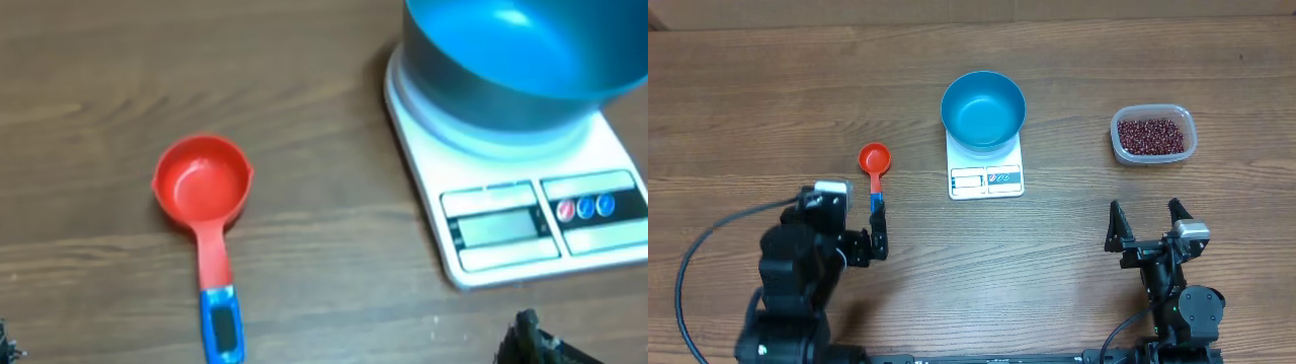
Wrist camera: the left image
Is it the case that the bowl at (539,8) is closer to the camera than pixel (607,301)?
no
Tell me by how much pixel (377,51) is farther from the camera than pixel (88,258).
Around 5.0 inches, I think.
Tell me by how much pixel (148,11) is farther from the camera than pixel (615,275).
Pixel (148,11) is 3.4 inches farther back.
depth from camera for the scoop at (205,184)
14.0 inches or so.
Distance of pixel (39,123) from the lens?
About 14.8 inches from the camera.
